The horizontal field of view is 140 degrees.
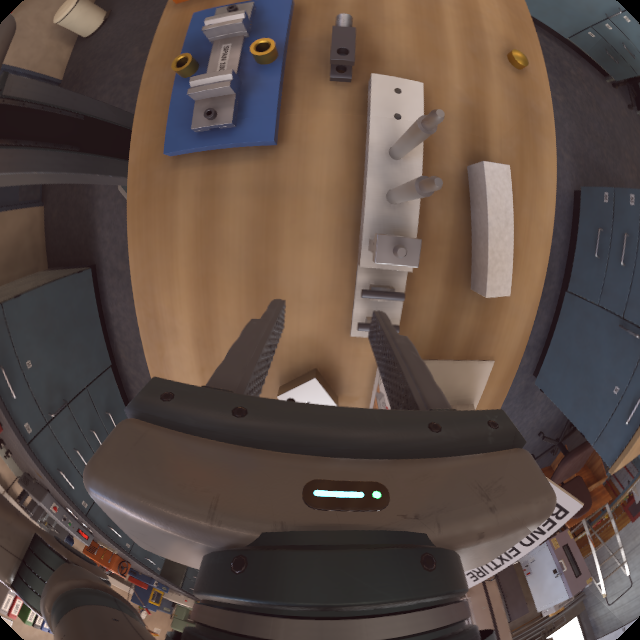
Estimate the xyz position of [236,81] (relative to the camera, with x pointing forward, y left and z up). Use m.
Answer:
(0.189, 0.089, 0.255)

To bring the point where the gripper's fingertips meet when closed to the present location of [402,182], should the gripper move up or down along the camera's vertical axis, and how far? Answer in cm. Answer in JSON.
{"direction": "up", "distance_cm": 14.4}

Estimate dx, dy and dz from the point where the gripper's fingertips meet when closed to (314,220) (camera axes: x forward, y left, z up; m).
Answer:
(0.075, 0.013, 0.112)

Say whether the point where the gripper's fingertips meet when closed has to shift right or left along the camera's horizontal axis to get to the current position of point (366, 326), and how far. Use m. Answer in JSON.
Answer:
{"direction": "right", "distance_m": 0.047}

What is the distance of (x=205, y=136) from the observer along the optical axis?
0.745 ft

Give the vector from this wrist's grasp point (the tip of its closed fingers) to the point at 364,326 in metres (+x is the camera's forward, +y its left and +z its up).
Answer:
(0.091, -0.045, -0.008)

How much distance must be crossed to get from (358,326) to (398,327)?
0.048m

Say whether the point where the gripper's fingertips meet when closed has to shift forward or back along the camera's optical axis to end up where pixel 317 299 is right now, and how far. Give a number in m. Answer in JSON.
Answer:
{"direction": "forward", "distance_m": 0.109}

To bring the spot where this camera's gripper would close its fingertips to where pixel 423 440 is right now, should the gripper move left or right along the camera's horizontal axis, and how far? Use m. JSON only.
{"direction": "right", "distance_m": 0.023}

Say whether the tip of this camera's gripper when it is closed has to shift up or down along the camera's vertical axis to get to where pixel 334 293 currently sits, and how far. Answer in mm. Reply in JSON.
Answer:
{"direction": "up", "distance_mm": 31}

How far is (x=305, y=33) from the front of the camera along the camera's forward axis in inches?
7.38

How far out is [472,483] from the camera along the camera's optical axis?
0.049 meters

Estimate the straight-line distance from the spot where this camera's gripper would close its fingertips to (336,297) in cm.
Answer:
11.2

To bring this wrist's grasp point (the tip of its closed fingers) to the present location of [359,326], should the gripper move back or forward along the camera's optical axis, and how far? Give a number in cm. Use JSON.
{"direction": "forward", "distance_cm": 9.1}

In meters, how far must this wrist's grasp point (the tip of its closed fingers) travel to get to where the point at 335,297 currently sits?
0.112

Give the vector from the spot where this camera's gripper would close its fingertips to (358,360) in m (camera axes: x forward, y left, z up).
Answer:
(0.139, -0.045, -0.055)

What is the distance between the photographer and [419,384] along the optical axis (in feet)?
0.364

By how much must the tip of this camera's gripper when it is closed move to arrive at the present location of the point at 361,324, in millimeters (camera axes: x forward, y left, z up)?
(92, -41, -6)
